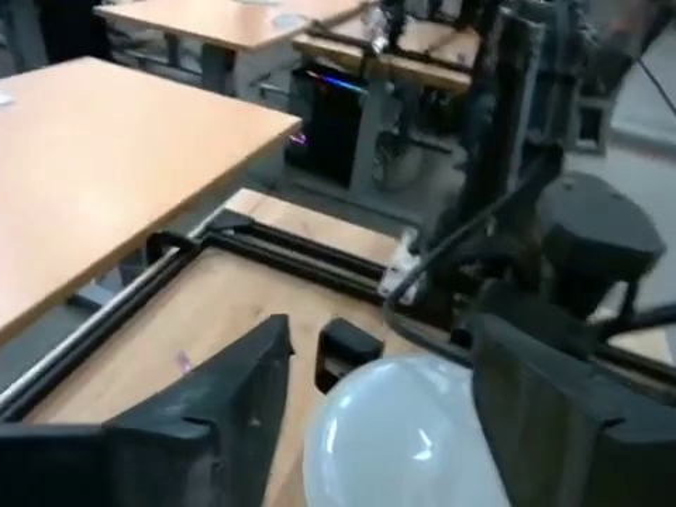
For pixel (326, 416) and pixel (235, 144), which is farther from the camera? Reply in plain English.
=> Of pixel (326, 416) and pixel (235, 144), the more remote from the camera is pixel (235, 144).
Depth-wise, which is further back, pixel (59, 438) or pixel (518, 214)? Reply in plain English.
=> Between pixel (59, 438) and pixel (518, 214), the more distant from the lens is pixel (518, 214).
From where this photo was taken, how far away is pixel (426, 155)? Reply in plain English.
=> Looking through the camera, pixel (426, 155) is about 298.1 centimetres away.
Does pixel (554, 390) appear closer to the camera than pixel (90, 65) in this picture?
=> yes
